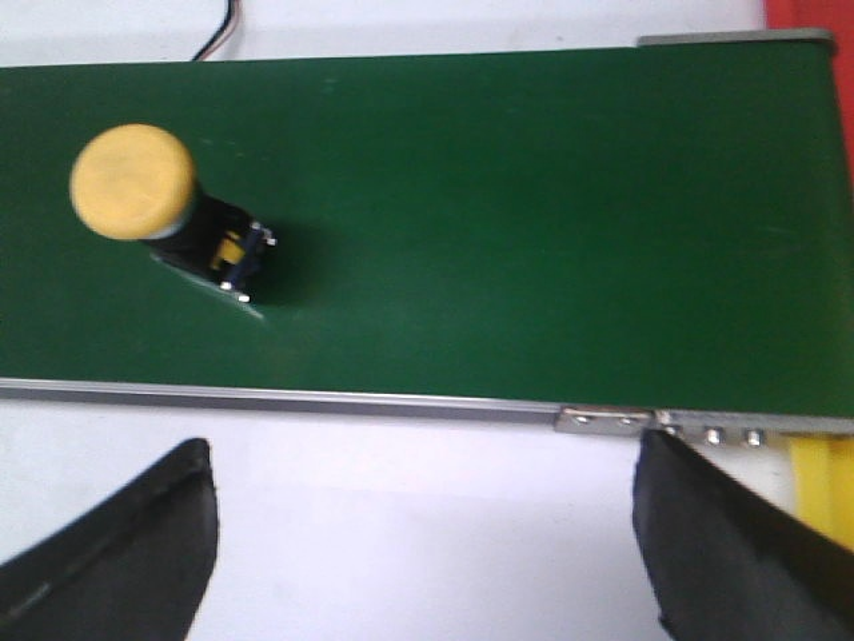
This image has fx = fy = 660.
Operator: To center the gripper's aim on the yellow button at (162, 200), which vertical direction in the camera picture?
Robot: up
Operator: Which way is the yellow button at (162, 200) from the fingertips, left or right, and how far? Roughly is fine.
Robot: left 8 cm
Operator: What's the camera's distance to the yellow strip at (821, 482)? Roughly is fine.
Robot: 26 cm
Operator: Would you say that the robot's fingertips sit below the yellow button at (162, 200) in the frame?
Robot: yes
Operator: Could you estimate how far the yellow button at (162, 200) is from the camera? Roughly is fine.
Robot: 19 cm
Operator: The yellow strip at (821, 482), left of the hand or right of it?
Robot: right
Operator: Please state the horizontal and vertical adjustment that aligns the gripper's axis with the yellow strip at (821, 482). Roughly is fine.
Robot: right 15 cm, down 9 cm
